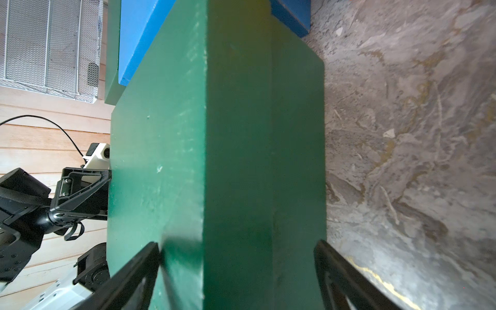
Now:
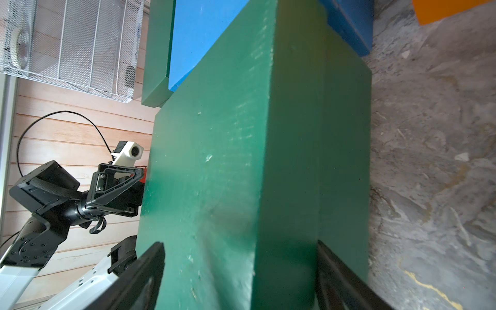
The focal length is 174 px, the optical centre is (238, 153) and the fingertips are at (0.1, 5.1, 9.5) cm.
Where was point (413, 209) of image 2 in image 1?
[350, 191]
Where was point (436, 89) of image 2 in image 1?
[365, 65]
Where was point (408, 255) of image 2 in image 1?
[346, 239]
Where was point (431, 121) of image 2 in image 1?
[362, 99]
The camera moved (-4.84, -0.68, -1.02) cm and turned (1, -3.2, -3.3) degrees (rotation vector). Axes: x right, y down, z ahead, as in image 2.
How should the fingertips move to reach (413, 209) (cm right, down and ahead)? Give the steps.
Match in image 1: (350, 191)
Lens distortion: small
With the camera's turn undone = (350, 191) rotated by (-1, 3.2, 3.3) degrees = (362, 203)
Shift in x = 362 - 413 = -51 px
Pixels from centre = 362 - 238 = 124 px
Depth = (focal length × move right - pixels from centre × move ahead) / shift = (174 × (-4.84) - 124 × (-1.02)) / (-51) = (-842.16 - (-126.48)) / (-51) = -715.68 / (-51) = 14.0 cm
Right of the camera ≈ 14.1 cm
Down from the camera ≈ 4.3 cm
Offset = (right, down, depth) - fingertips = (14.1, 4.3, 14.0) - (0.1, 5.1, 9.5) = (14.0, -0.8, 4.5) cm
Between the fingers? no
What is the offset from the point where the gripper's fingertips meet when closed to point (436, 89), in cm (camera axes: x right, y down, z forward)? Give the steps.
Match in image 1: (365, 65)
Lens distortion: small
With the camera's turn undone = (365, 65) rotated by (-1, 3.2, 3.3) degrees = (384, 73)
Shift in x = 384 - 436 = -52 px
Pixels from centre = 384 - 238 = 146 px
Depth = (focal length × move right - pixels from centre × move ahead) / shift = (174 × (-4.84) - 146 × (-1.02)) / (-52) = (-842.16 - (-148.92)) / (-52) = -693.24 / (-52) = 13.3 cm
Right of the camera ≈ 15.2 cm
Down from the camera ≈ -4.6 cm
Offset = (right, down, depth) - fingertips = (15.2, -4.6, 13.3) - (0.1, 5.1, 9.5) = (15.1, -9.7, 3.8) cm
Between the fingers? no
